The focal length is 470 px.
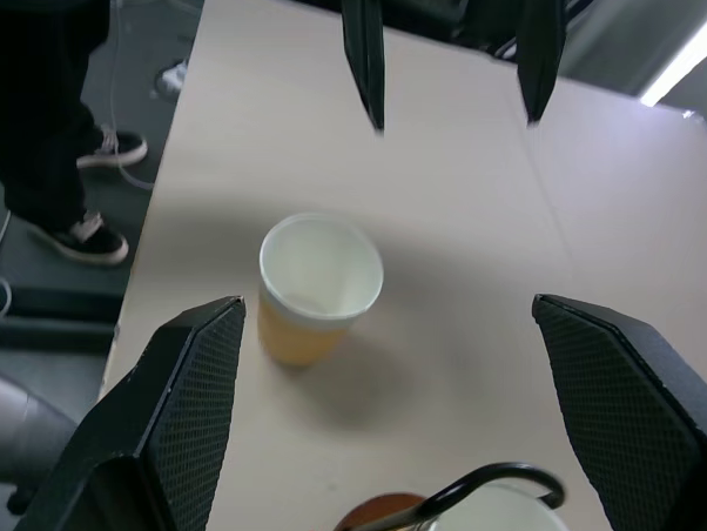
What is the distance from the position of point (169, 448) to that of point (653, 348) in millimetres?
73

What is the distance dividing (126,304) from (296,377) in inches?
5.04

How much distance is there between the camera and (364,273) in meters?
0.293

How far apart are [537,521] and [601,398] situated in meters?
0.140

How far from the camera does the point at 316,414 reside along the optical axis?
1.016 feet

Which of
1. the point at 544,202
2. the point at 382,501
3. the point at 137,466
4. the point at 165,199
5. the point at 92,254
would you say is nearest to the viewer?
the point at 137,466

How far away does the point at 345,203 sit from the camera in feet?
1.411

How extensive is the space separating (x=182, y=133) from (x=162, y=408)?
414mm

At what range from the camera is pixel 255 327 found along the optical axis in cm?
33.2

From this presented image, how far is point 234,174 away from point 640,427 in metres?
0.390

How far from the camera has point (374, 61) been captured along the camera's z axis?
0.189 metres

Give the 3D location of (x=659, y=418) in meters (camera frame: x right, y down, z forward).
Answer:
(0.042, 0.021, 0.065)

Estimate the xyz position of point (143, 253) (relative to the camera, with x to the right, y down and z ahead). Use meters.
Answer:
(-0.157, -0.009, 0.342)

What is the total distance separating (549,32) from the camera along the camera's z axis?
193 mm

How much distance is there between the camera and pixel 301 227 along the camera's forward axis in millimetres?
287

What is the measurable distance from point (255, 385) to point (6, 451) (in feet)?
0.996

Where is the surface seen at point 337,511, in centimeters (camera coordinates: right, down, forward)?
(-0.9, 14.8, 27.8)

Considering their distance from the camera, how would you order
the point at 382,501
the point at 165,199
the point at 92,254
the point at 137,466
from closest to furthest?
the point at 137,466
the point at 382,501
the point at 165,199
the point at 92,254

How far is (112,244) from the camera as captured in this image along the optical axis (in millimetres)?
1287

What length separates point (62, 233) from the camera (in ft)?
4.082

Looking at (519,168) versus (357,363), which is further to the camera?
(519,168)

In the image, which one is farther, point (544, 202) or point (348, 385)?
point (544, 202)
